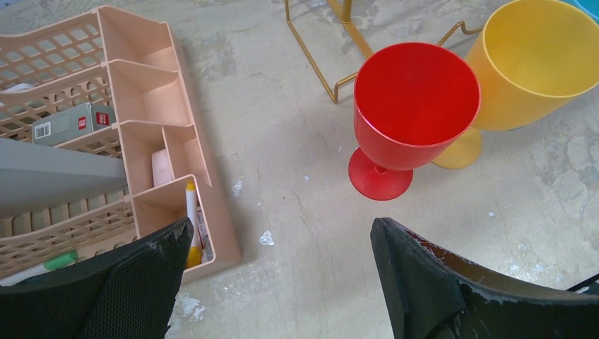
If the jaws kept going straight ahead, would they pass within 4 centimeters of the red goblet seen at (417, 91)? Answer yes or no.
Answer:
No
How far to the left or right of where the gripper is pointing is the yellow cup?
Answer:
Right by 20.1 centimeters
If the hand keeps moving straight where it points, how far until the fingertips are level with the red goblet?
Answer:
13.7 centimeters
